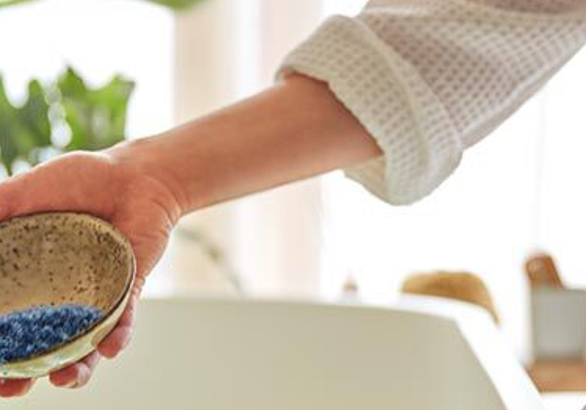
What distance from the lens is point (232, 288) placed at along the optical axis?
2669mm

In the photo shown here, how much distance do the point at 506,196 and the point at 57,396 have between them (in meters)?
1.35

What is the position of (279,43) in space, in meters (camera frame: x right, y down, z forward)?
(-0.02, -0.30, 2.67)

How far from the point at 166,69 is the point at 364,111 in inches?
67.0

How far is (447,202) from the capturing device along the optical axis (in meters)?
2.61

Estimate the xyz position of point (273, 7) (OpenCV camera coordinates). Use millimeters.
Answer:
(-36, -366, 2674)

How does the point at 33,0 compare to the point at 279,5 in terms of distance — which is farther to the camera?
the point at 279,5

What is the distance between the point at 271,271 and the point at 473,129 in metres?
1.56

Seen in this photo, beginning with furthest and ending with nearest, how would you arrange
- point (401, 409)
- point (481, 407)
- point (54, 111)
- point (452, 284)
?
point (54, 111)
point (452, 284)
point (401, 409)
point (481, 407)

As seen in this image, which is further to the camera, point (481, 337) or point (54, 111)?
point (54, 111)

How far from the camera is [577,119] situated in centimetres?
262

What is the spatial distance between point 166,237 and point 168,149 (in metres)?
0.07

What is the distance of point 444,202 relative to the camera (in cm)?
261

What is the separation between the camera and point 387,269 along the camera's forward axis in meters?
2.60

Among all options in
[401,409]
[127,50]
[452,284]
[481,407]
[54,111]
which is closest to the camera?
[481,407]

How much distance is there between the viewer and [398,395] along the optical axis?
4.43 feet

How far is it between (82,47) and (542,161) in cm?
91

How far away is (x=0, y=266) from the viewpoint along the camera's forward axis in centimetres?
108

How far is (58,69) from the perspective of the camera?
2.80 metres

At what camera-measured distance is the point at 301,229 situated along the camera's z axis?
266 cm

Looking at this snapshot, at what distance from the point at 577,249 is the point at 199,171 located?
1670 millimetres

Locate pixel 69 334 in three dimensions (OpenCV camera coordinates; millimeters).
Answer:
(-154, 89, 984)

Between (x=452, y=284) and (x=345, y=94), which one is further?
(x=452, y=284)
